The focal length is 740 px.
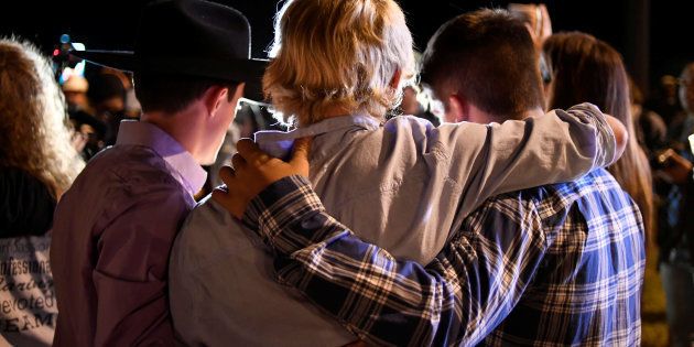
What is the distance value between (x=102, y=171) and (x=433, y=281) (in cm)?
93

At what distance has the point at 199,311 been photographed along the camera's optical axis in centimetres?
147

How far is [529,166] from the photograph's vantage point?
1447mm

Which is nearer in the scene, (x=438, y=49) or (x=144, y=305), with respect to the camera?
(x=144, y=305)

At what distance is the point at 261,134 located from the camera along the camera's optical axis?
4.94ft

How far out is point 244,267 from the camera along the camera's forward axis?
1.43m

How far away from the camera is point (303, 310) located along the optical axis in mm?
1401

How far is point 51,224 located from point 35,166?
22 centimetres

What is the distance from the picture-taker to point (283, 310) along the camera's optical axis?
1.41 meters

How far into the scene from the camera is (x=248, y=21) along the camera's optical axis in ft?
6.93

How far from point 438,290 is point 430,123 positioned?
37 cm

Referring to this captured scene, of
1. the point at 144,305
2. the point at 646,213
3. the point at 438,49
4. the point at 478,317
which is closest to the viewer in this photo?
the point at 478,317

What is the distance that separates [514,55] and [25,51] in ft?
6.34

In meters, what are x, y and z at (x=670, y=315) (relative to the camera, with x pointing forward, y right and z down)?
(4.40, 1.92, 0.84)

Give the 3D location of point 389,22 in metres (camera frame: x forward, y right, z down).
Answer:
(1.52, 0.09, -0.31)

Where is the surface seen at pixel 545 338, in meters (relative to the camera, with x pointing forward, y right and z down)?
(1.57, 0.42, 0.35)

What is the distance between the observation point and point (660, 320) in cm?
552

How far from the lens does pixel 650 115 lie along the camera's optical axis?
6113 millimetres

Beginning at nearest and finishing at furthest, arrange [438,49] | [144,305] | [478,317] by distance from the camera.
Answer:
[478,317] → [144,305] → [438,49]

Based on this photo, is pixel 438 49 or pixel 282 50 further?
pixel 438 49

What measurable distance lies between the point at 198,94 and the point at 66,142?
1.27 meters

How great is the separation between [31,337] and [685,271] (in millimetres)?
3498

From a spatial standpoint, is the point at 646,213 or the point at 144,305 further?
the point at 646,213
